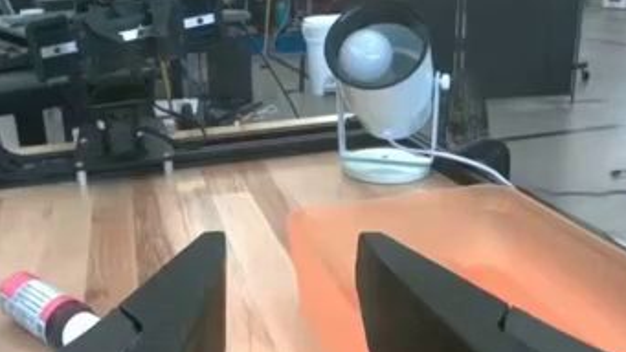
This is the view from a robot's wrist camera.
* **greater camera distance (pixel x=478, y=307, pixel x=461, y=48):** Pixel x=461, y=48.
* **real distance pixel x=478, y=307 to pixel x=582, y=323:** 39.1 cm.
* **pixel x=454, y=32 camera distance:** 402.1 cm.
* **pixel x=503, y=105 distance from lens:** 417.7 cm.
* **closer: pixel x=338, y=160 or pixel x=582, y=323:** Pixel x=582, y=323.
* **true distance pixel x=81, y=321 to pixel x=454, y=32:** 392.9 cm.
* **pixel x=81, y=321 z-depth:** 38.4 cm.
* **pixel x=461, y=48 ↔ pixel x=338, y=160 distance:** 352.0 cm.
